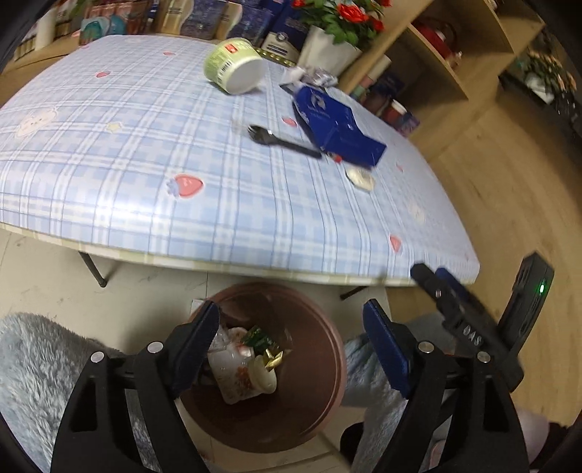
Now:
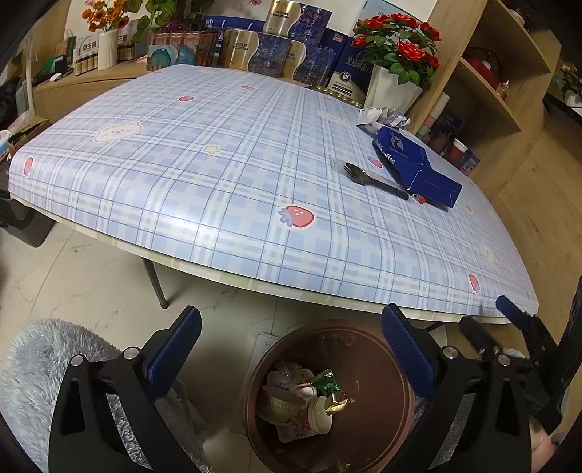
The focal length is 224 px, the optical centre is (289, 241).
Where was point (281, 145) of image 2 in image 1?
[185, 112]
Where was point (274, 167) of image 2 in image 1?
[171, 137]
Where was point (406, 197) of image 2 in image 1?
[319, 156]
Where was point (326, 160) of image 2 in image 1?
[230, 123]
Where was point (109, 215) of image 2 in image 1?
[27, 210]
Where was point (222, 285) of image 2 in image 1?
hidden
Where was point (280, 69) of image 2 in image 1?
[213, 31]
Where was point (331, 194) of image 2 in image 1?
[227, 158]
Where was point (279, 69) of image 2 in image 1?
[212, 31]
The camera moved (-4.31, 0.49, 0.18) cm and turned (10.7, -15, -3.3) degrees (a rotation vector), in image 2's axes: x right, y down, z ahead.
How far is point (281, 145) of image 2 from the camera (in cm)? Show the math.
Match in image 1: (185, 112)
Lens distortion: too large to triangulate
Depth ≈ 25.4 cm
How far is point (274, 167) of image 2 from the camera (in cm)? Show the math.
Match in image 1: (171, 137)
Lens distortion: too large to triangulate
Depth ≈ 22.0 cm
